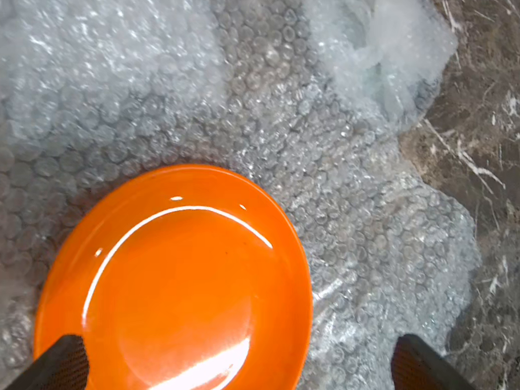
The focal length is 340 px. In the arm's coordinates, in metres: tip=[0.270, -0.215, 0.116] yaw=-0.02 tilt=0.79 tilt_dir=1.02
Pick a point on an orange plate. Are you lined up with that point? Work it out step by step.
Orange plate: at (178, 283)
Where the gripper would land if lowered straight down: (151, 294)
Gap right in the image ≈ 0.015 m
Gap up in the image ≈ 0.004 m
Image right, in the arm's axes = (cos(yaw), sin(yaw)) = (cos(-0.02), sin(-0.02)) = (1.000, -0.020)
Image up, in the arm's axes = (-sin(yaw), cos(yaw)) = (0.020, 1.000)
Move = gap right × image right + gap up × image up = 0.015 × (1.000, -0.020) + 0.004 × (0.020, 1.000) = (0.015, 0.004) m
Goal = tip + move = (0.270, -0.215) + (0.015, 0.004) = (0.285, -0.211) m
Length of the move = √(0.015² + 0.004²) = 0.016 m
Lined up (within 0.02 m)? 0.016 < 0.02, so yes
